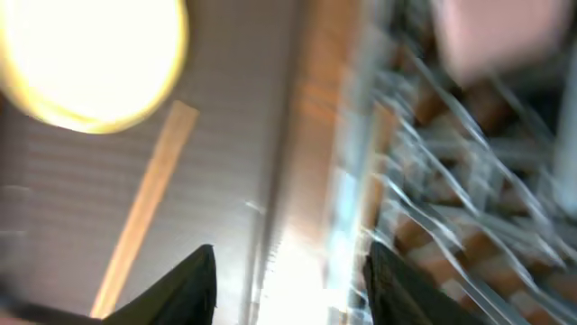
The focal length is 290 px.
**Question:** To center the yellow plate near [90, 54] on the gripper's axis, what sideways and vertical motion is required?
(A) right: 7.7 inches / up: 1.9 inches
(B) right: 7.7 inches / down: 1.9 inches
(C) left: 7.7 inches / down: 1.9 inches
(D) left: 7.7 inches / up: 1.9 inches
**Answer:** (D) left: 7.7 inches / up: 1.9 inches

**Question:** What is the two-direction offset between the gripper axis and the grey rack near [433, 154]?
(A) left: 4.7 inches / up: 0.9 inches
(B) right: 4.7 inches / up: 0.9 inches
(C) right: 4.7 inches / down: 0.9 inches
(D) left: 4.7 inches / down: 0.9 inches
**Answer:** (C) right: 4.7 inches / down: 0.9 inches

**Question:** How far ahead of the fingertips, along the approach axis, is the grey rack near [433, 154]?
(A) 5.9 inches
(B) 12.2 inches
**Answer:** (A) 5.9 inches

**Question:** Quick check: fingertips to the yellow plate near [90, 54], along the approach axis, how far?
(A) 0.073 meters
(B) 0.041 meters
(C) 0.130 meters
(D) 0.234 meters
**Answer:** (D) 0.234 meters

